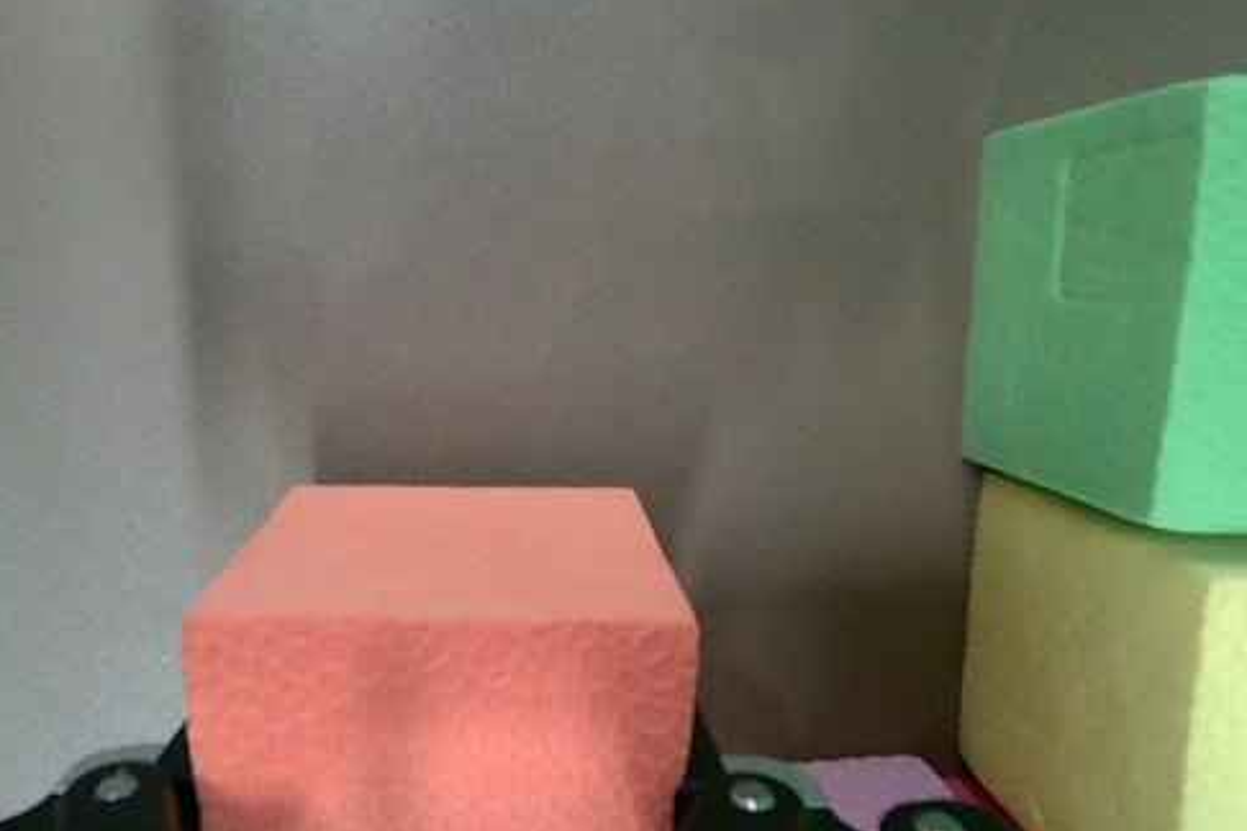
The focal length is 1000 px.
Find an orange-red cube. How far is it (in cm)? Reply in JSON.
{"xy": [437, 729], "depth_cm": 11.5}
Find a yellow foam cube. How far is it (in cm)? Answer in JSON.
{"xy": [1153, 714], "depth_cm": 13.8}
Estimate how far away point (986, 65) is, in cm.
17.9
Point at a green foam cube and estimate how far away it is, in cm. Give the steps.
Position in the image: (1163, 306)
Edge pixels: (1146, 91), (1146, 527)
Size in the image = 527 - 91 = 436 px
Real size ≈ 5.9 cm
Depth = focal length × real size / size in the image = 1000 × 5.9 / 436 = 13.5 cm
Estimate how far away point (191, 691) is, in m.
0.114
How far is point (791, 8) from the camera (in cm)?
17.6
